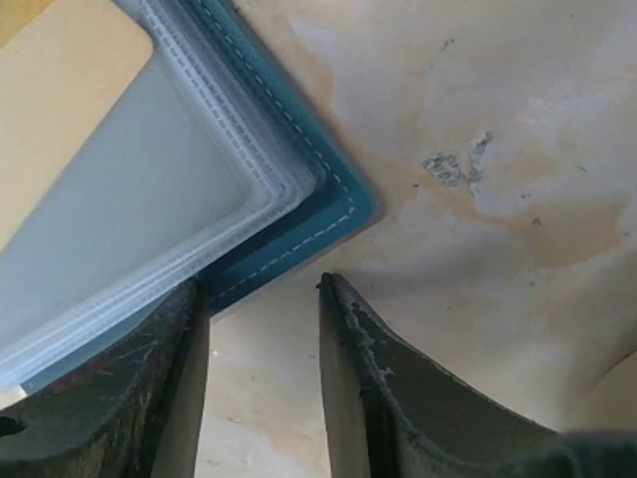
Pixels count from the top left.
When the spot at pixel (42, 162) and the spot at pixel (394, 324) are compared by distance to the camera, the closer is the spot at pixel (42, 162).
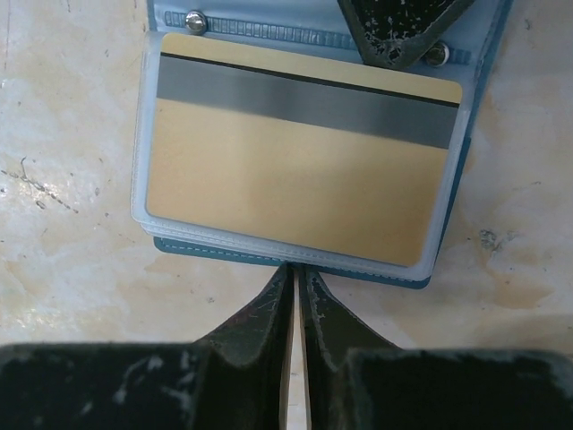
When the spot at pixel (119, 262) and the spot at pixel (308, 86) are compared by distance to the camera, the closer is the spot at pixel (308, 86).
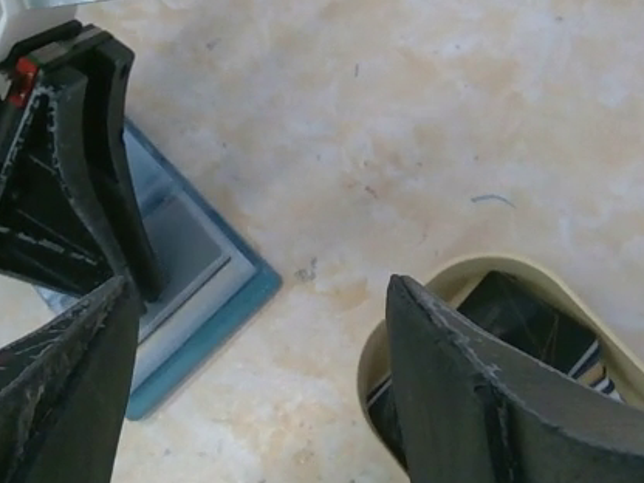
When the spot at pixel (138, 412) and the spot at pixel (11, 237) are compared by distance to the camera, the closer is the spot at pixel (11, 237).
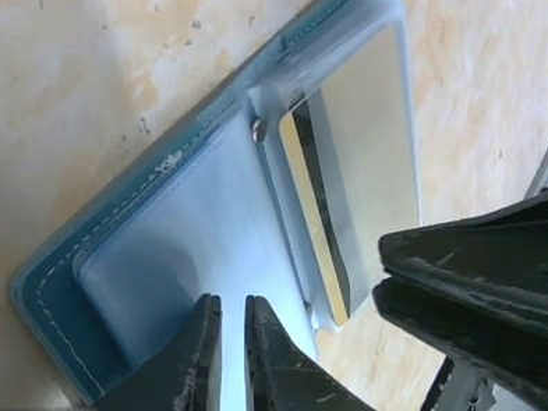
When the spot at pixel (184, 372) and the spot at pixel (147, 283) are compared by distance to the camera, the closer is the spot at pixel (184, 372).
